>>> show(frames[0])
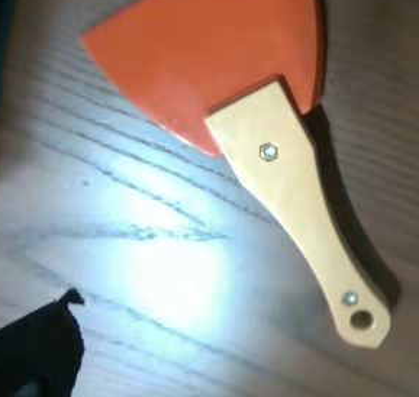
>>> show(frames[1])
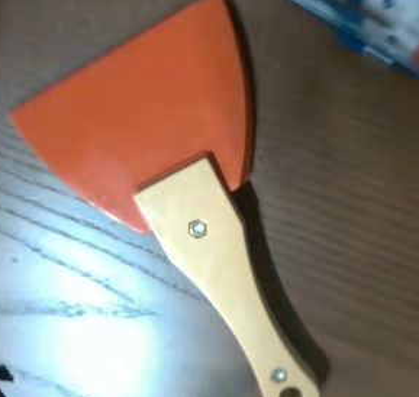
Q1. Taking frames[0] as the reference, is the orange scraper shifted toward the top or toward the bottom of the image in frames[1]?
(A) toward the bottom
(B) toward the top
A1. (A)

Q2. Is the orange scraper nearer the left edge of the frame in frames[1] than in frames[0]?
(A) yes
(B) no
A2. (A)

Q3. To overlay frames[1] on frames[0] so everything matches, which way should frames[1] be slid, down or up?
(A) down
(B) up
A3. (B)

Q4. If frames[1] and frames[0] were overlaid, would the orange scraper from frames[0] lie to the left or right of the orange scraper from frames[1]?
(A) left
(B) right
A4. (B)

